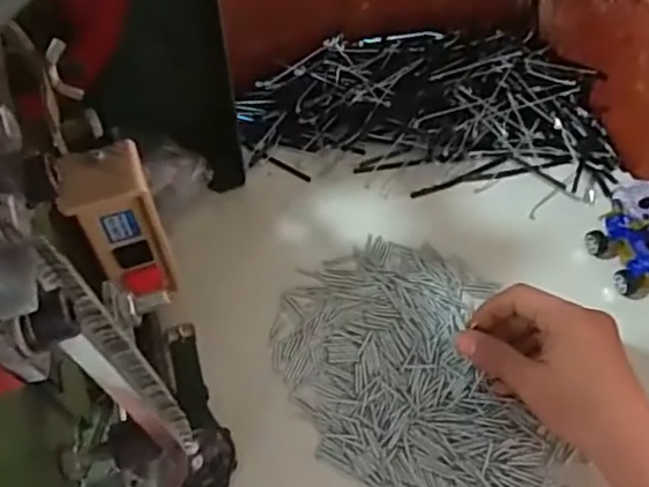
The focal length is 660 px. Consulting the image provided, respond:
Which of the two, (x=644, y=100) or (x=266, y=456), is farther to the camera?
(x=644, y=100)

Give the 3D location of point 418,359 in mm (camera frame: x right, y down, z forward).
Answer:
(68, 84, 479)

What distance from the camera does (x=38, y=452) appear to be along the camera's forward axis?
0.262 meters

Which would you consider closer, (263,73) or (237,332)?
(237,332)

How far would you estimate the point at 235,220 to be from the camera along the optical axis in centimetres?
55.6

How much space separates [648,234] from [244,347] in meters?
0.326

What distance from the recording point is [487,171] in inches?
22.70

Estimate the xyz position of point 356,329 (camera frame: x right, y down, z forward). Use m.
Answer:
(0.024, 0.064, 0.495)

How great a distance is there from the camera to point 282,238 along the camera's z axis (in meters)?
0.546

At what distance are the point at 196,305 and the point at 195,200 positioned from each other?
0.305ft

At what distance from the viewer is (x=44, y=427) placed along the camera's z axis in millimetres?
273

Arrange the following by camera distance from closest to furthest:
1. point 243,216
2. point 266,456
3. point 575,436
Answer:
point 575,436 → point 266,456 → point 243,216

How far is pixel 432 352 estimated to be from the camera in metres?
0.482

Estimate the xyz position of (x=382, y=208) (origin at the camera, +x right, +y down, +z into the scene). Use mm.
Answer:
(49, -30, 562)

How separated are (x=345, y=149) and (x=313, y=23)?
11.4 cm

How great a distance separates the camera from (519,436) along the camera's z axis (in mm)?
445

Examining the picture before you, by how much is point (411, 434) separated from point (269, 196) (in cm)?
23.3

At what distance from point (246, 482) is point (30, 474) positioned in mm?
206

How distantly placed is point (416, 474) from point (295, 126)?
0.314 m

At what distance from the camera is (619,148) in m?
0.586

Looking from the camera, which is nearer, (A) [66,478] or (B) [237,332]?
(A) [66,478]

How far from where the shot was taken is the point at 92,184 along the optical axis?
37.2 centimetres

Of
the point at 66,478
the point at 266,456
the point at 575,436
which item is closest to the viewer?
the point at 66,478
